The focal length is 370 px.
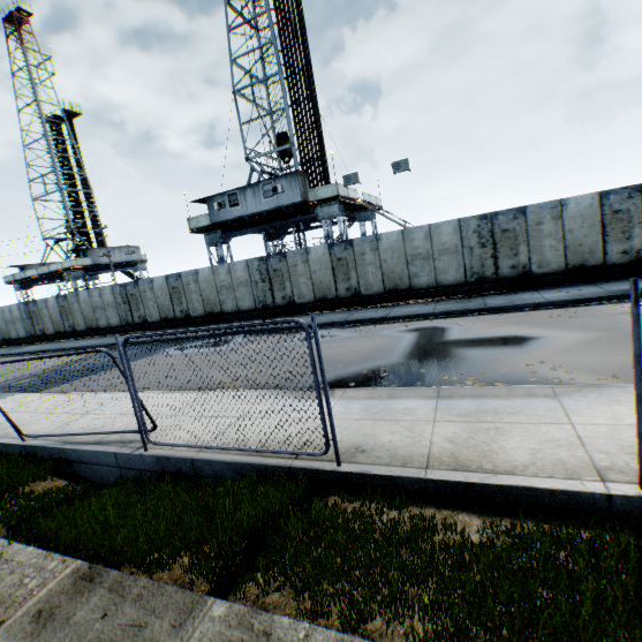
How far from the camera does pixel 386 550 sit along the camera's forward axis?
3.86 m

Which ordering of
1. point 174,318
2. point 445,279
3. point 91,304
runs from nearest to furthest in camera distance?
1. point 445,279
2. point 174,318
3. point 91,304

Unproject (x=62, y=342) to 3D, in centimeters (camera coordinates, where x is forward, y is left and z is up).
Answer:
(2593, 1886, -157)

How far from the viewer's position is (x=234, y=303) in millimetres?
21299

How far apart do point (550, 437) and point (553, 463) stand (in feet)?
2.11

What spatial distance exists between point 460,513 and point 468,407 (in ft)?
7.63

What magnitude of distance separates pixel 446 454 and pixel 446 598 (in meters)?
2.09

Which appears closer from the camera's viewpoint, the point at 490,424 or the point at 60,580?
the point at 60,580

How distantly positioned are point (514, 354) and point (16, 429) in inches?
456

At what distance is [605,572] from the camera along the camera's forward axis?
331 cm

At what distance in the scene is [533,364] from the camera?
27.4 ft

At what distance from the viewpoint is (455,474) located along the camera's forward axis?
4738mm

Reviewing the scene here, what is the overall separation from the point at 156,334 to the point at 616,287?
15143 millimetres

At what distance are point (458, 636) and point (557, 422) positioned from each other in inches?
142

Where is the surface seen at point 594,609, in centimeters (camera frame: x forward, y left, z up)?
(286, -199, -211)

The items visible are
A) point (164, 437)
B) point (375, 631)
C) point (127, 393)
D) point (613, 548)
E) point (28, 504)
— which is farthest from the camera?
point (127, 393)

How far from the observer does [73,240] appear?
145 feet

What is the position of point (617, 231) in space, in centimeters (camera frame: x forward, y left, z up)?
(1455, -1118, 344)

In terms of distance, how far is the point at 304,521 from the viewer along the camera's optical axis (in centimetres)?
423

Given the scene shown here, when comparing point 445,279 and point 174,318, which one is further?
point 174,318

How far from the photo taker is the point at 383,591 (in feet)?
10.9

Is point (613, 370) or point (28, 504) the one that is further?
point (613, 370)

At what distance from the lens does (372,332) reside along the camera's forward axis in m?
13.8
